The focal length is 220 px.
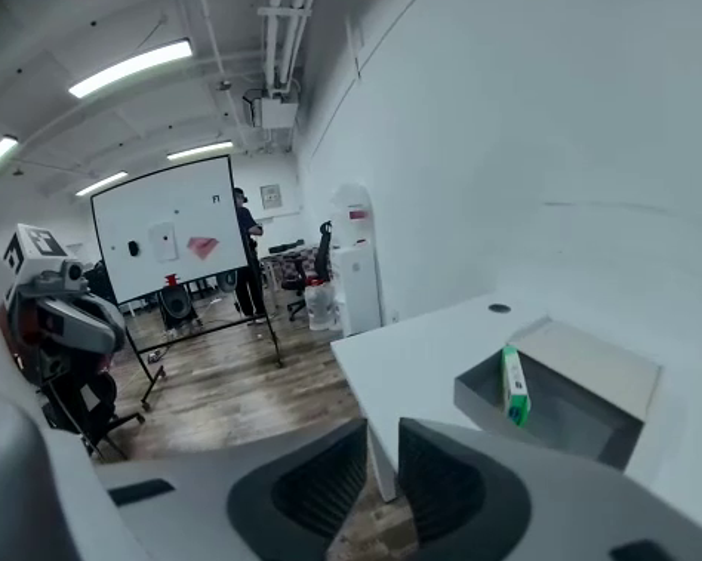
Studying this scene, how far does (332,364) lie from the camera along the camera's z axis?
1.645 meters

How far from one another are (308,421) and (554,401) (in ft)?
4.080

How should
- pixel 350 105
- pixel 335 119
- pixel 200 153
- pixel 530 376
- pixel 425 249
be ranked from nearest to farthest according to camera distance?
1. pixel 530 376
2. pixel 425 249
3. pixel 350 105
4. pixel 335 119
5. pixel 200 153

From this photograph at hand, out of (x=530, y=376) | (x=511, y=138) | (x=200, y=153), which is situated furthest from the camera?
(x=200, y=153)

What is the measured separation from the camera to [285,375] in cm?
160.0

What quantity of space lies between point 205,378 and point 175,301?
115.2cm

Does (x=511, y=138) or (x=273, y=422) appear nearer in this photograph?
(x=511, y=138)

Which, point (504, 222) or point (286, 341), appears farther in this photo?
point (286, 341)

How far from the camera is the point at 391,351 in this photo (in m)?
0.463

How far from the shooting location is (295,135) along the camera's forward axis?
13.114 feet

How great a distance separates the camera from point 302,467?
2.34 inches

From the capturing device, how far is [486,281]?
0.721 m

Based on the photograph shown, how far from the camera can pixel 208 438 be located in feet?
3.452

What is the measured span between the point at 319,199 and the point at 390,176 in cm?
203.5

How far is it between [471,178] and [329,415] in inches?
53.52

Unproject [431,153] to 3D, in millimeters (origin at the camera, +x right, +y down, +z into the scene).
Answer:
(332, -563, 880)

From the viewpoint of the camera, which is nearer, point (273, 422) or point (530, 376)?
point (530, 376)

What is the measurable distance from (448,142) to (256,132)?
161.98 inches

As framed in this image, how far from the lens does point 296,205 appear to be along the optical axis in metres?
4.875

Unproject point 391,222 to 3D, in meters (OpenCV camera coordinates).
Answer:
(0.242, -0.356, 1.343)

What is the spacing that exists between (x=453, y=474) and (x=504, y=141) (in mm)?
821

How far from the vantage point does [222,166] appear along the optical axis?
4.982ft

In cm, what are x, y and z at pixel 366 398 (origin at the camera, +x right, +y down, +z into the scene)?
(2.2, 19.5, 33.7)
